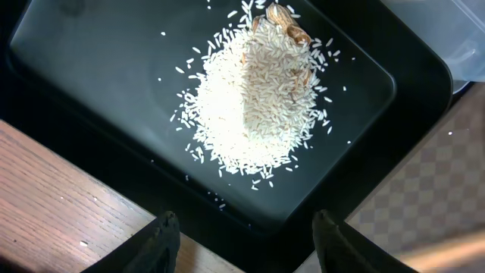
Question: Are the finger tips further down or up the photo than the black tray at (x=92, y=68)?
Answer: Down

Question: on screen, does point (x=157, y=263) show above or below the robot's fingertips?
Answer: Below

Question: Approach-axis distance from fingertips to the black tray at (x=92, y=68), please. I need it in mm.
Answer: 112 mm

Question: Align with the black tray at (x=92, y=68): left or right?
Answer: Left

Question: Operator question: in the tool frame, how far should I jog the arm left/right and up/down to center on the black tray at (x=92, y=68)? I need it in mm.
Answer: Left 112 mm; up 38 mm

